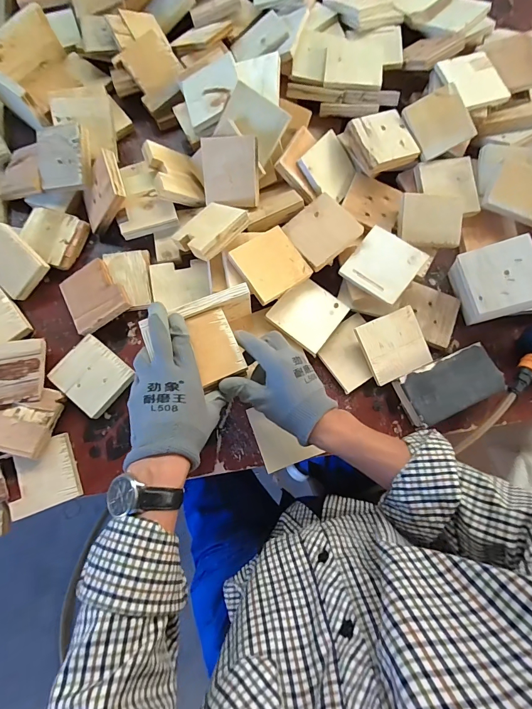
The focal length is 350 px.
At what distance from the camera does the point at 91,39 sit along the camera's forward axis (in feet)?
1.949

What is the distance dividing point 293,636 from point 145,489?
17.7cm

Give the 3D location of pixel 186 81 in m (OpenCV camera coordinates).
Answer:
(-0.125, -0.426, 0.547)

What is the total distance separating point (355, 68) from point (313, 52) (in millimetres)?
77

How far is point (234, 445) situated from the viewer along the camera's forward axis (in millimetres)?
487

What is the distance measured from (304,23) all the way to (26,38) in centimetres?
44.6

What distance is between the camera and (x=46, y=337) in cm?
51.5

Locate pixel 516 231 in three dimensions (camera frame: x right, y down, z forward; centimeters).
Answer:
(39.3, -19.3, 55.3)

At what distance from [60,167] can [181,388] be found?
0.404 meters

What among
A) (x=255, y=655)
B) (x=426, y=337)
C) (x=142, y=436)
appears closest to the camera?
(x=255, y=655)

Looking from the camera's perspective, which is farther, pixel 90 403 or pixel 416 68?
pixel 416 68

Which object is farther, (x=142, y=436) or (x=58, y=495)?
(x=58, y=495)

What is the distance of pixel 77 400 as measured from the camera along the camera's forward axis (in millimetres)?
480

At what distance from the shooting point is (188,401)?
1.261 ft

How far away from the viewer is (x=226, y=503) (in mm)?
572

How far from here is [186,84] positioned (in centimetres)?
54.8

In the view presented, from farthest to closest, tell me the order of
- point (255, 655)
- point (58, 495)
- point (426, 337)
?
1. point (426, 337)
2. point (58, 495)
3. point (255, 655)

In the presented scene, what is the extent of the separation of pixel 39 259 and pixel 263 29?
1.719 ft

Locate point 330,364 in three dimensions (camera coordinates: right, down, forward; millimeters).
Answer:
(93, 15, 507)

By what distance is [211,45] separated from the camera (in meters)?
0.598

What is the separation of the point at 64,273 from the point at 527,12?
96.9 centimetres

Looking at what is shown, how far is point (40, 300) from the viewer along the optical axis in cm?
53.5
